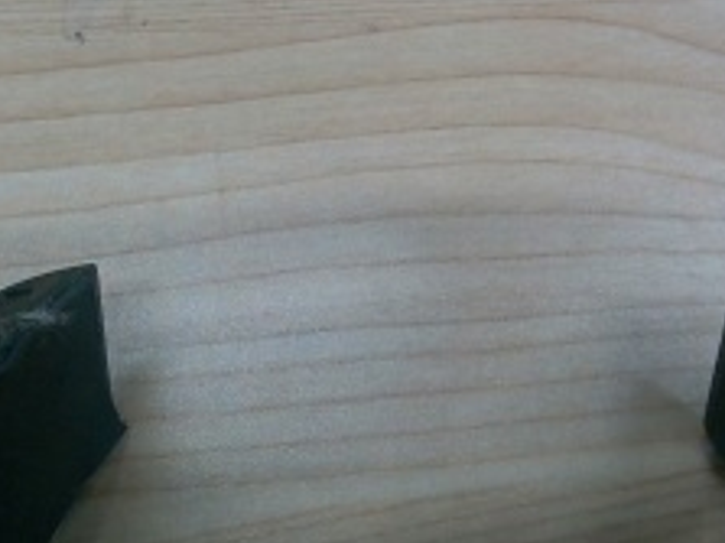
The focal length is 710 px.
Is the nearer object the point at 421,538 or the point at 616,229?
the point at 421,538

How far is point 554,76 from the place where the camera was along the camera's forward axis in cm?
13.4

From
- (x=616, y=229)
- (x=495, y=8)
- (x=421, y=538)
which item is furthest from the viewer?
(x=495, y=8)

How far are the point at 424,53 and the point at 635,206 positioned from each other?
4.9cm

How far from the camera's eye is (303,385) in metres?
0.11

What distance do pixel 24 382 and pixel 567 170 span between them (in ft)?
0.31

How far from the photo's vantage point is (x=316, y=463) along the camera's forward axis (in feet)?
0.33

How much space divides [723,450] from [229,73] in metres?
0.10

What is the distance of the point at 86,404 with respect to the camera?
81 millimetres

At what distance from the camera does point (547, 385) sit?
106mm

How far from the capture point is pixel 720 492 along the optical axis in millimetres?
100

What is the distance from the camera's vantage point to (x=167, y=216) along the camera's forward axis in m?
0.12

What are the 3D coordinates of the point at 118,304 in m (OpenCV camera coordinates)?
(-0.039, 0.005, 0.111)

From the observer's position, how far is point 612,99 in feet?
0.43

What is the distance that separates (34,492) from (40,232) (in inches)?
2.27

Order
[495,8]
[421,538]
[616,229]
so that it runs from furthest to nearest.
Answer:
[495,8], [616,229], [421,538]

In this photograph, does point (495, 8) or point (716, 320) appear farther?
point (495, 8)

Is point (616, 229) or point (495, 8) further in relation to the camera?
point (495, 8)

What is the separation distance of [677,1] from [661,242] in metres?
0.06

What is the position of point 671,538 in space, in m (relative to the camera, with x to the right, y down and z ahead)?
(0.042, 0.037, 0.097)

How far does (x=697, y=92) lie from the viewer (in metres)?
0.13

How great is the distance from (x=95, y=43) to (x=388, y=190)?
0.07 metres

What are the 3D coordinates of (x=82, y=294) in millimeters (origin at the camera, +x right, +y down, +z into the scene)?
(-33, 3, 81)
